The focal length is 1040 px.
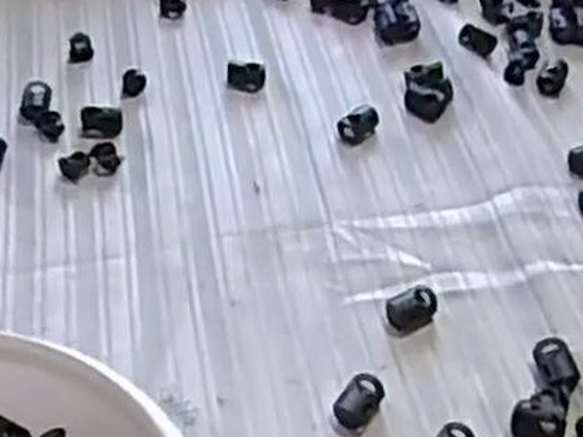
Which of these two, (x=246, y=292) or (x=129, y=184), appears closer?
(x=246, y=292)

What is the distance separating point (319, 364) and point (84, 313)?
97 millimetres

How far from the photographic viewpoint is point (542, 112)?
51.6 centimetres

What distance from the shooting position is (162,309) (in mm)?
421

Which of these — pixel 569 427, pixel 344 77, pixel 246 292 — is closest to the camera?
pixel 569 427

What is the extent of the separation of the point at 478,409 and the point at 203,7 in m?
0.29

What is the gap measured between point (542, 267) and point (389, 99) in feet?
0.42

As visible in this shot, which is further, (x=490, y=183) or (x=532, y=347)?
(x=490, y=183)

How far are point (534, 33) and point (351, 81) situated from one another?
10.8cm

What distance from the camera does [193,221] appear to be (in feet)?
1.50

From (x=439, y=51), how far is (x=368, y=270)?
0.16 m

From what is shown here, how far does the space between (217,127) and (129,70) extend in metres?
0.06

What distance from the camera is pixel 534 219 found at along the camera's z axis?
45.6cm

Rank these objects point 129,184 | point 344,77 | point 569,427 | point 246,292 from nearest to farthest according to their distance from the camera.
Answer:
point 569,427
point 246,292
point 129,184
point 344,77

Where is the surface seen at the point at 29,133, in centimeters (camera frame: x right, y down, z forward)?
(-12.5, -4.0, 49.5)

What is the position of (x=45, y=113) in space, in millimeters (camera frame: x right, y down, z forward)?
(-118, -50, 500)

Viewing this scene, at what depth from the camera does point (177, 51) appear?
1.798 feet

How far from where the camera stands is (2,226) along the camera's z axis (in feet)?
1.49

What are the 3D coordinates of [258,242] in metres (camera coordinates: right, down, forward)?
(-0.014, 0.010, 0.450)

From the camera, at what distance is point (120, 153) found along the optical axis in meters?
0.48

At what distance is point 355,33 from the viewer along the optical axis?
1.856ft

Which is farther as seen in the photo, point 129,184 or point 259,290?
point 129,184

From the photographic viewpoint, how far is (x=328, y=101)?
52.2 cm
